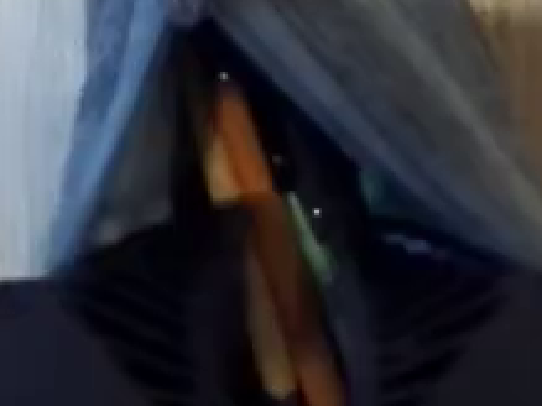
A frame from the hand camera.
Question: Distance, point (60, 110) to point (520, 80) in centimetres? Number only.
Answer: 13.4

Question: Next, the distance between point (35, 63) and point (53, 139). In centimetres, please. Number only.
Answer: 2.3

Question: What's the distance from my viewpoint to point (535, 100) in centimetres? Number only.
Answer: 24.1

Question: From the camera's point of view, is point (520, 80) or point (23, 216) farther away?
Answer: point (23, 216)

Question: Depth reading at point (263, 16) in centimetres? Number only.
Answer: 18.1

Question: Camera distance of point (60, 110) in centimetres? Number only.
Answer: 27.2

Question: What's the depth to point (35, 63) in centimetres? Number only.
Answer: 27.1

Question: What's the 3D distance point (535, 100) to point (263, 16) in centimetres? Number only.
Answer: 9.5

